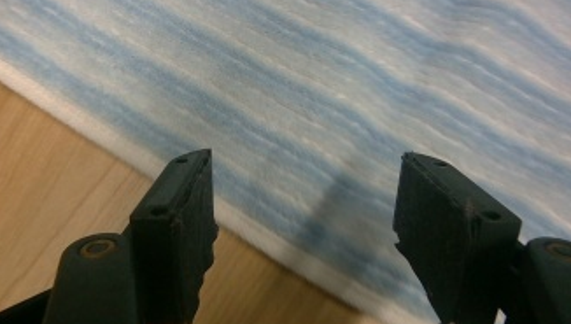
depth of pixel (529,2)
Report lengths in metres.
Looks like 0.138 m.
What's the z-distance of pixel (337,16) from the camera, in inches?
About 5.5 in.
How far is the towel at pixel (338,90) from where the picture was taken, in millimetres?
I'd say 136 mm.
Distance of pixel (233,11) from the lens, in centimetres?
I'd say 14.2 cm.
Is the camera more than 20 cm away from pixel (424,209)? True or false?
false
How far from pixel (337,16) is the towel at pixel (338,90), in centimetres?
About 2.8 cm, straight-line.
